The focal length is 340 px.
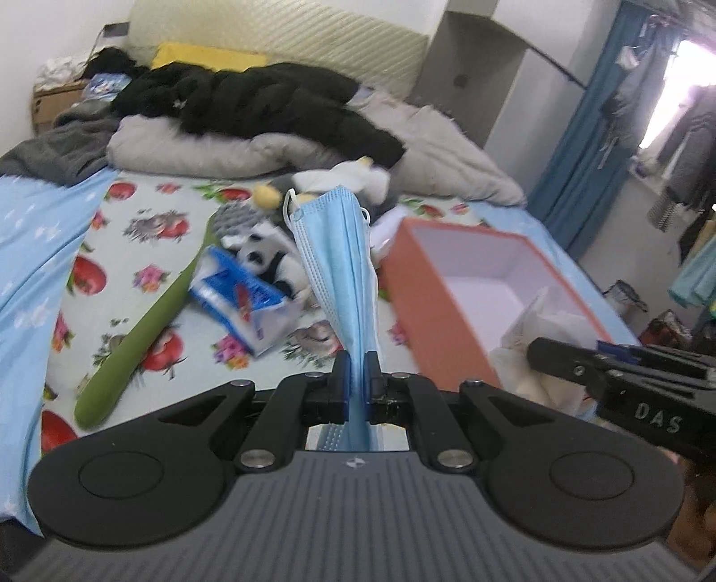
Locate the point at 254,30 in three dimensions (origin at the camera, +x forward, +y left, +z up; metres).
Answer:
(1.427, 0.576, 1.415)

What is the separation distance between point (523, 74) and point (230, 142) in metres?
1.866

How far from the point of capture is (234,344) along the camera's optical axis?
40.3cm

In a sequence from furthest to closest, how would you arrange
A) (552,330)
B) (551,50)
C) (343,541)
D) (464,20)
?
1. (464,20)
2. (551,50)
3. (552,330)
4. (343,541)

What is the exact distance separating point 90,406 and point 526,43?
2362 millimetres

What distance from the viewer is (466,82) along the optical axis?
78.82 inches

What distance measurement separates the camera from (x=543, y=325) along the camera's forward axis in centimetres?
16.2

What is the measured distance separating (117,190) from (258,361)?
0.482m

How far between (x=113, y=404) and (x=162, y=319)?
0.424 ft

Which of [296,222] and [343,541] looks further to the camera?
[296,222]

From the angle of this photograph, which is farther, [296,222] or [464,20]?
[464,20]

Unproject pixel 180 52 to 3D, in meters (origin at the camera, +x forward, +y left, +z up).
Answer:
(1.274, 0.935, 1.214)

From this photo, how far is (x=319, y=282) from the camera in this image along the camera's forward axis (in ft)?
0.592

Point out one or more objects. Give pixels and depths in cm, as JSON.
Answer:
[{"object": "blue face mask", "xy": [340, 251], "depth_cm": 18.7}]

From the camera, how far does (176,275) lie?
17.91 inches

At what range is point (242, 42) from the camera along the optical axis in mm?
1453

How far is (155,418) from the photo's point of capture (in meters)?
0.065

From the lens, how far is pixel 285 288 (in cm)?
45.5
